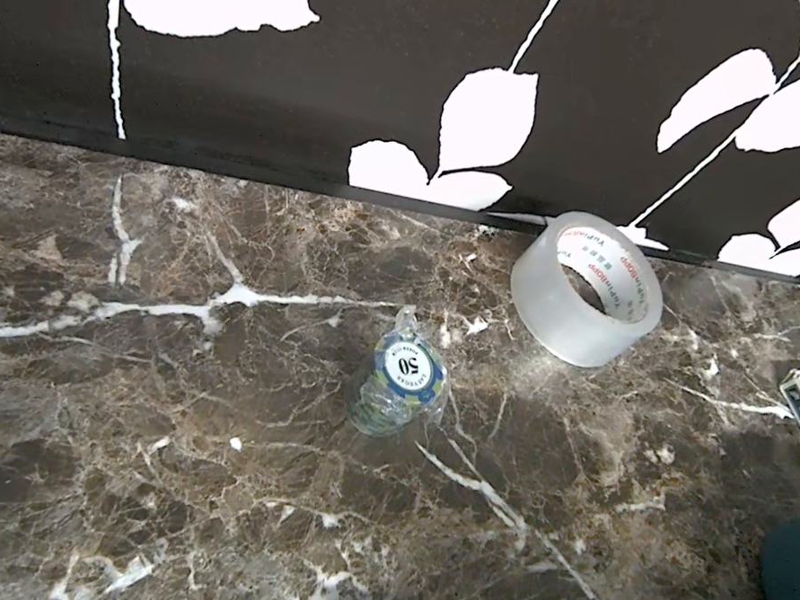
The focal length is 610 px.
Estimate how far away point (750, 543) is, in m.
0.41
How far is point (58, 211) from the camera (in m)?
0.34
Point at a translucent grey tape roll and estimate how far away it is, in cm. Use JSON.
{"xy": [587, 334], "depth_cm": 41.2}
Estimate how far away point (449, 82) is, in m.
0.41
